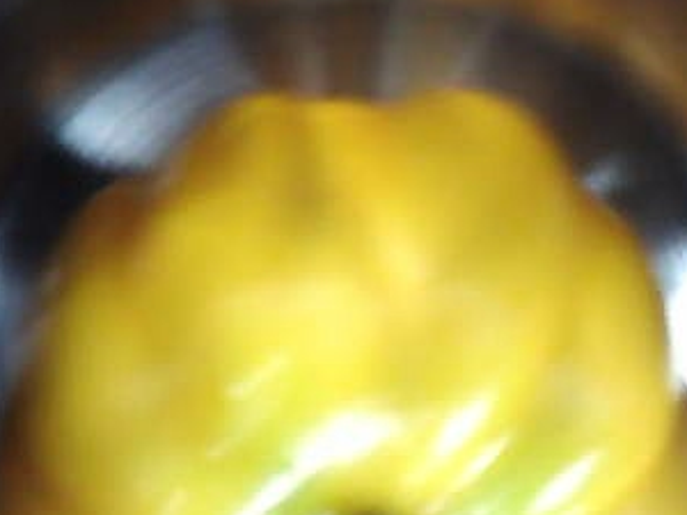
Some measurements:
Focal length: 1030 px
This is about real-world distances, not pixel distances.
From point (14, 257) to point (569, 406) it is 0.08 meters.
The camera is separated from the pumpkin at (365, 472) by 0.10 meters.
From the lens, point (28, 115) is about 0.14 meters away.
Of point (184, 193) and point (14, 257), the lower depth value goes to point (184, 193).
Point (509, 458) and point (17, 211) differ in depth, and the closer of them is point (509, 458).
